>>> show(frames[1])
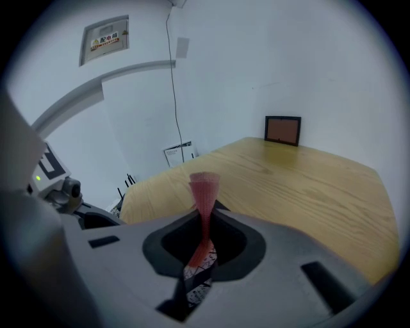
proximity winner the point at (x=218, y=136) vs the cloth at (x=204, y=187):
The cloth at (x=204, y=187)
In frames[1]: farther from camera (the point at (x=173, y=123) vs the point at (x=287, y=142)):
The point at (x=173, y=123)
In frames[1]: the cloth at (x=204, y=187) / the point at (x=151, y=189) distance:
206 mm
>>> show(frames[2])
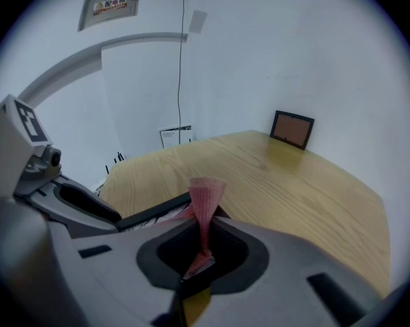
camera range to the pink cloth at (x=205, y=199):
99 mm
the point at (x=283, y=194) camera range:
147 mm
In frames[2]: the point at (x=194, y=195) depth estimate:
101 mm
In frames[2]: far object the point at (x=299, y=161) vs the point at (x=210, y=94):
The point at (x=210, y=94)
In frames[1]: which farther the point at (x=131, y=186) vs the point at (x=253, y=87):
The point at (x=253, y=87)
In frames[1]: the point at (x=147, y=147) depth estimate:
765 mm
